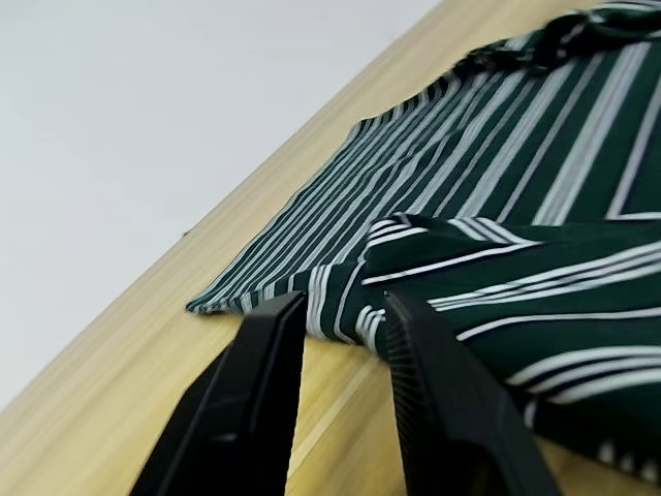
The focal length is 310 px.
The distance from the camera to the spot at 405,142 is thirty centimetres.
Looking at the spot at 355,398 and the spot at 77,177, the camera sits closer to the spot at 355,398.
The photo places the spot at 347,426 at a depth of thirteen centimetres.
